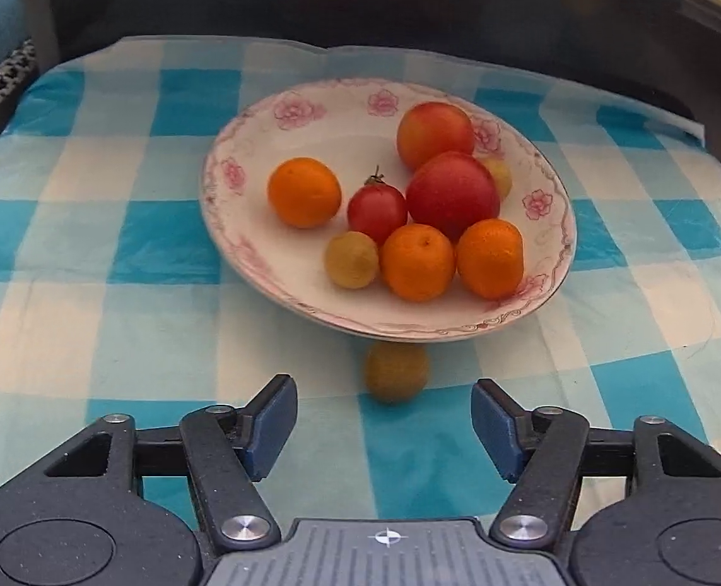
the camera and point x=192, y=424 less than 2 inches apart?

Nope

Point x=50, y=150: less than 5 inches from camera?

Nope

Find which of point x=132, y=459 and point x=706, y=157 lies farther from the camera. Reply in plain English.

Point x=706, y=157 is deeper.

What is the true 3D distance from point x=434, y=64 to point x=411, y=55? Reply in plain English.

approx 0.7 inches

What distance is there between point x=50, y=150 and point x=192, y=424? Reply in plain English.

My estimate is 9.7 inches.

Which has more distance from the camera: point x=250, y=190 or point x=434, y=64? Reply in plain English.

Farther: point x=434, y=64

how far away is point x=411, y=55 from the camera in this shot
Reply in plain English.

Its depth is about 11.5 inches.

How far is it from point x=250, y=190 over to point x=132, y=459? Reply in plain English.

Straight line: 6.7 inches.

